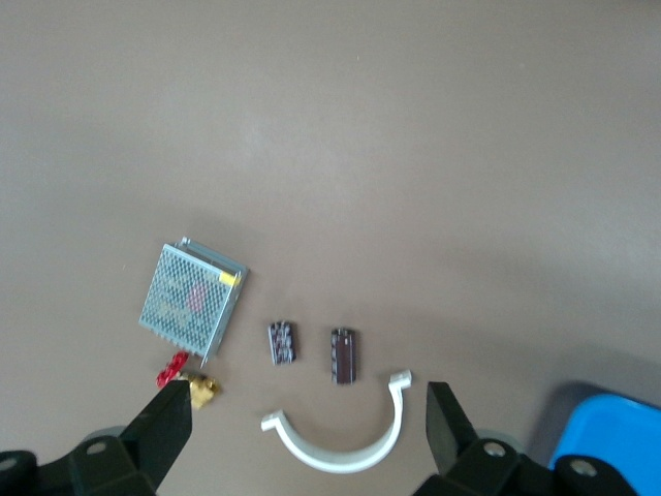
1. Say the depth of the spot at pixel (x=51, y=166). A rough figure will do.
Somewhere near 54 cm.
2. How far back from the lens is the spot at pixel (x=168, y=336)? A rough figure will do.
I'd estimate 50 cm.
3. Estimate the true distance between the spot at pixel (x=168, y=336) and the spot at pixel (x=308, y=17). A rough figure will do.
Just about 42 cm.
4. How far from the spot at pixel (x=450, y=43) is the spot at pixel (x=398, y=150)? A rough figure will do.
About 13 cm.
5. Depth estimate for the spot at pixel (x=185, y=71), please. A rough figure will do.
Approximately 49 cm.
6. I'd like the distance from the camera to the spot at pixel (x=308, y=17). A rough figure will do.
Maybe 46 cm.
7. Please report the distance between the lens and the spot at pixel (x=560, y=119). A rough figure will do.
About 42 cm from the camera.
